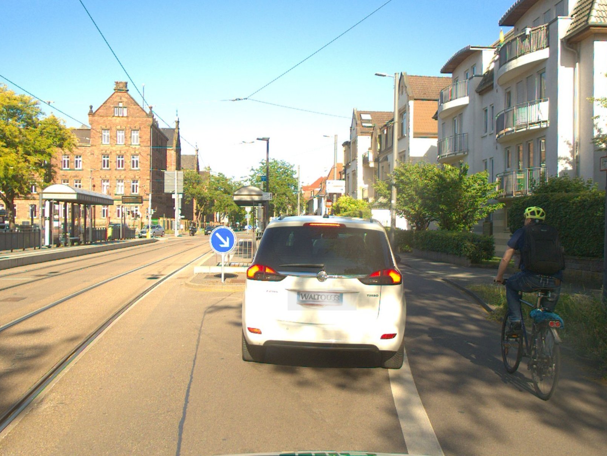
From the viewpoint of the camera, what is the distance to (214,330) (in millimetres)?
9019

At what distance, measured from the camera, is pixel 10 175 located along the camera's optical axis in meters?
50.5

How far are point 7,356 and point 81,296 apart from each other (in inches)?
234

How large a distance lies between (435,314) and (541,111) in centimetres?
1778

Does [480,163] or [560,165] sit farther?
[480,163]

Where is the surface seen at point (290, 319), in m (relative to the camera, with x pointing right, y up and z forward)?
(-0.14, -0.90, 6.31)

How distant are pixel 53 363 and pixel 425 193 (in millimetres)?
25263

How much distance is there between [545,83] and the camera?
2600 cm

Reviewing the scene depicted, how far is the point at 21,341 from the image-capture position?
8050mm

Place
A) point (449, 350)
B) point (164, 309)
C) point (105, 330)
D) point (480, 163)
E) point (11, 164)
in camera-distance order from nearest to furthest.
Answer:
1. point (449, 350)
2. point (105, 330)
3. point (164, 309)
4. point (480, 163)
5. point (11, 164)

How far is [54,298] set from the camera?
1274 centimetres

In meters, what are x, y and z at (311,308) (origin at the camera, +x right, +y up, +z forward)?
(0.08, -0.78, 6.25)

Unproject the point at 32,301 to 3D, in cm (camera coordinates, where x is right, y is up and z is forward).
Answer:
(-541, -141, 1218)

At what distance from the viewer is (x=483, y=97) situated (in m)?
34.5

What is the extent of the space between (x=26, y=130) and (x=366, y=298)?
5720 centimetres

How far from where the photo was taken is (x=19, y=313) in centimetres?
1062

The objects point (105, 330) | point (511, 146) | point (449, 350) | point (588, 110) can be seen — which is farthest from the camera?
point (511, 146)

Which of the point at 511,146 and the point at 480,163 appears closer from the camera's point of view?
the point at 511,146

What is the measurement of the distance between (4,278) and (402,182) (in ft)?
74.9

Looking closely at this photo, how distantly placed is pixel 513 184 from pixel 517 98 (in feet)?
14.2

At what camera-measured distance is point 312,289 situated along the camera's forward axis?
625 centimetres

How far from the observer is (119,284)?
1588 centimetres

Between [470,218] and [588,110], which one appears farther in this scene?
[470,218]
